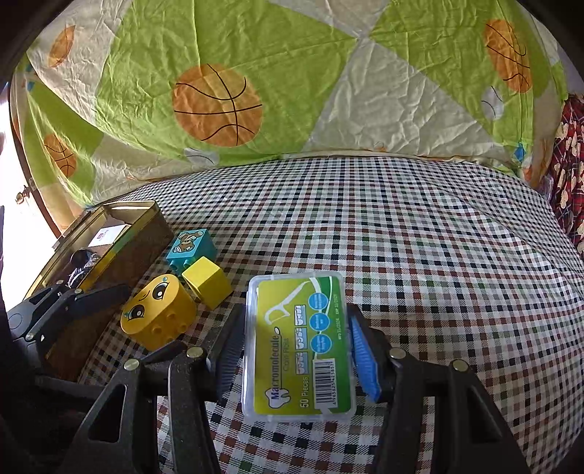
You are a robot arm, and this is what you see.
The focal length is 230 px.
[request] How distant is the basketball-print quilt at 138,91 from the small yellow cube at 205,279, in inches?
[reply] 15.3 inches
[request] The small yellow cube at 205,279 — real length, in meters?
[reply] 0.038 meters
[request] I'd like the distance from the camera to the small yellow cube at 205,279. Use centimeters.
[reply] 15.5 centimeters
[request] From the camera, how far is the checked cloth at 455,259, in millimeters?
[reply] 171 millimeters
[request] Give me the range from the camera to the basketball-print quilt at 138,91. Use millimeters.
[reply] 251 millimeters
